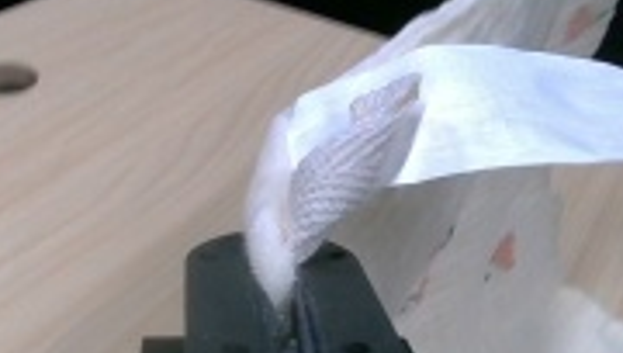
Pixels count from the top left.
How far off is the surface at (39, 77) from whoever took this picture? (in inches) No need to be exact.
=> 20 in
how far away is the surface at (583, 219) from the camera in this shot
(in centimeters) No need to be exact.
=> 46 cm
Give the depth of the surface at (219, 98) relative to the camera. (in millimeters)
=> 525 mm
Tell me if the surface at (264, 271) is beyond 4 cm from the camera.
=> yes
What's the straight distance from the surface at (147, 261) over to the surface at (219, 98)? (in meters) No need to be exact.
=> 0.18 m
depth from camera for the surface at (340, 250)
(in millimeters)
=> 108 mm
